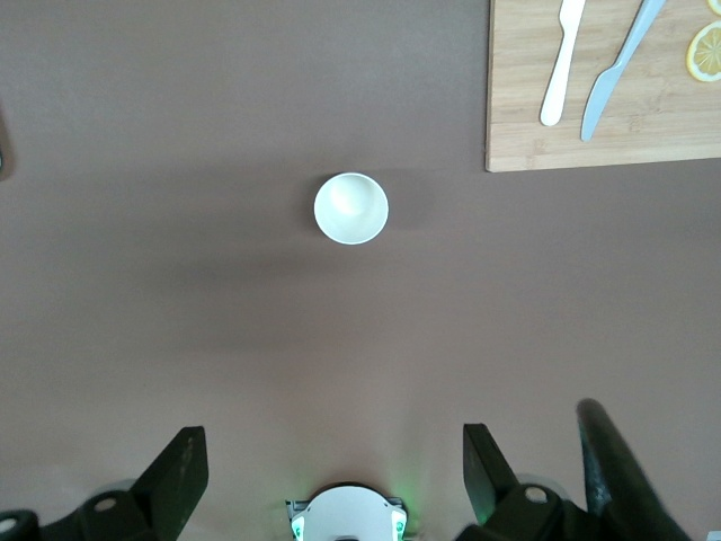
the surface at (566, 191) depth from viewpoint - 53.3 centimeters
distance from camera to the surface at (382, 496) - 70.3 centimeters
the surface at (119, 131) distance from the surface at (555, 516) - 55.6 centimeters
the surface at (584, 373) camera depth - 63.0 centimeters
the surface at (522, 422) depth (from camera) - 66.0 centimeters
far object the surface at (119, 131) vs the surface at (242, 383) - the surface at (242, 383)
